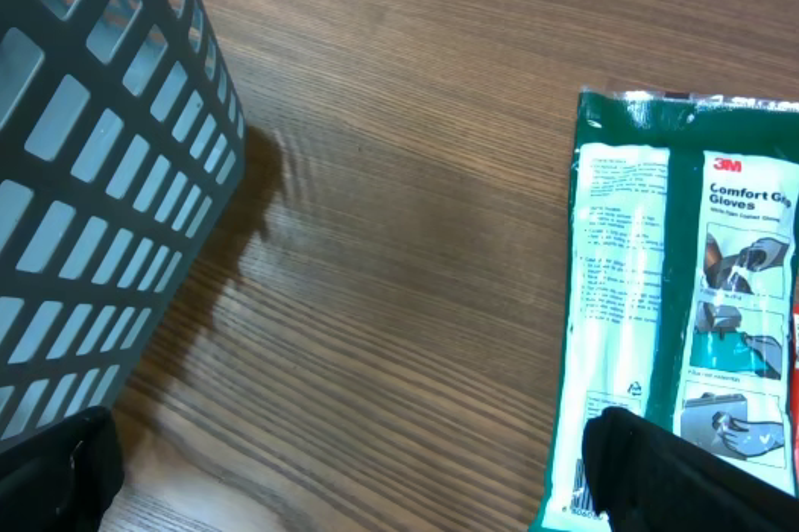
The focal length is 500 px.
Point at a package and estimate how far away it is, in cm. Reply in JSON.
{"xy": [690, 164], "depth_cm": 30.2}
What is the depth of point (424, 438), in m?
0.304
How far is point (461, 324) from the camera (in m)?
0.315
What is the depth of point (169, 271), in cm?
28.3
